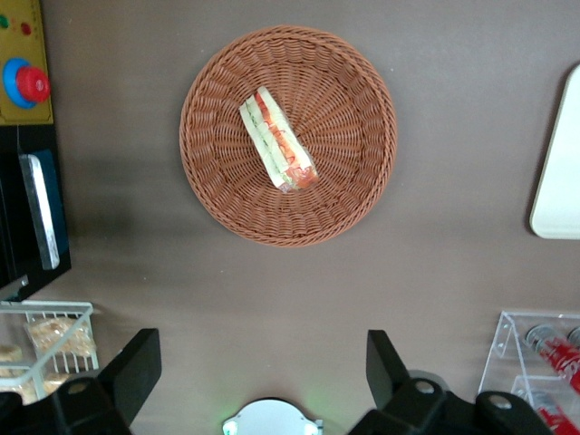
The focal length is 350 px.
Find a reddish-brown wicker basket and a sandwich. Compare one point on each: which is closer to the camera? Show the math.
Reddish-brown wicker basket: at (353, 195), depth ≈ 52.0 cm
Sandwich: at (278, 139), depth ≈ 43.5 cm
Depths: 43.5 < 52.0
Answer: sandwich
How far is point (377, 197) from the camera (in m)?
0.495
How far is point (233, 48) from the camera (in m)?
0.441
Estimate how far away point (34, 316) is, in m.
0.617
